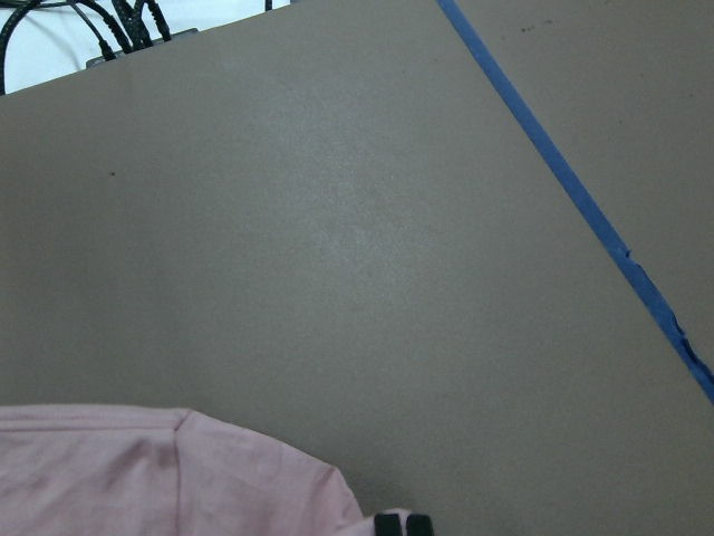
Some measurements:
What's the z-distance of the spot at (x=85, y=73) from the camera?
11.8 inches
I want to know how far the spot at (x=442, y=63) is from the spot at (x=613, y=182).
4.6 inches
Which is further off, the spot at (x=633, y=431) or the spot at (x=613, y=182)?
The spot at (x=613, y=182)
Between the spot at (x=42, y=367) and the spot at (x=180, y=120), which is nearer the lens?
The spot at (x=42, y=367)
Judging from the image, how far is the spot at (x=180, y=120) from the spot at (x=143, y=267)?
3.5 inches
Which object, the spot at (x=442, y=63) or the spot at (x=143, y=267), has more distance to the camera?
The spot at (x=442, y=63)
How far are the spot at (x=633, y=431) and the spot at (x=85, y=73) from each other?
13.4 inches
